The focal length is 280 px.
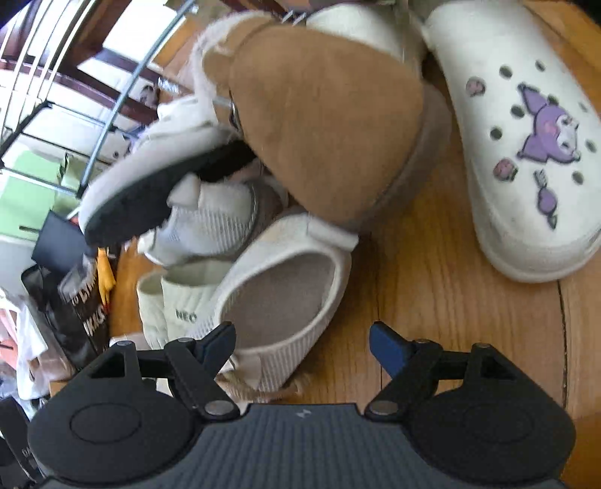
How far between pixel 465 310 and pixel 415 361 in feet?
0.377

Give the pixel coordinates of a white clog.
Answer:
(525, 151)

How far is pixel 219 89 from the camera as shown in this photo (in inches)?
5.72

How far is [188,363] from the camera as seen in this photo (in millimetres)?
78

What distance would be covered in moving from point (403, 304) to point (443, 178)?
4.07 inches

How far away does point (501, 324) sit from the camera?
14.7cm

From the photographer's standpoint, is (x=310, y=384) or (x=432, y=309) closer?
(x=432, y=309)

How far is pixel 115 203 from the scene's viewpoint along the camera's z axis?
15.8 cm

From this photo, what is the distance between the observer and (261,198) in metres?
0.225

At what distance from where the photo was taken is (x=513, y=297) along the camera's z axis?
0.143 meters

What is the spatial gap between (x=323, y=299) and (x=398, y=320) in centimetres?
6.7

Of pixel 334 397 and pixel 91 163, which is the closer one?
pixel 334 397

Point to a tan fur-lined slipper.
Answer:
[327, 123]

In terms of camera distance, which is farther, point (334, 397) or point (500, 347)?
point (334, 397)

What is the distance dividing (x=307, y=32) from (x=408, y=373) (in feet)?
0.485

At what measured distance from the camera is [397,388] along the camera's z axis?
64mm

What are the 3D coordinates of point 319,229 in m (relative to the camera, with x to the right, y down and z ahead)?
(0.009, -0.015, 0.143)

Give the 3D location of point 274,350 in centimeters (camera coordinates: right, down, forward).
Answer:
(-1.8, 5.8, 17.4)

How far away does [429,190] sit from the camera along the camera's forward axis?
0.201 m
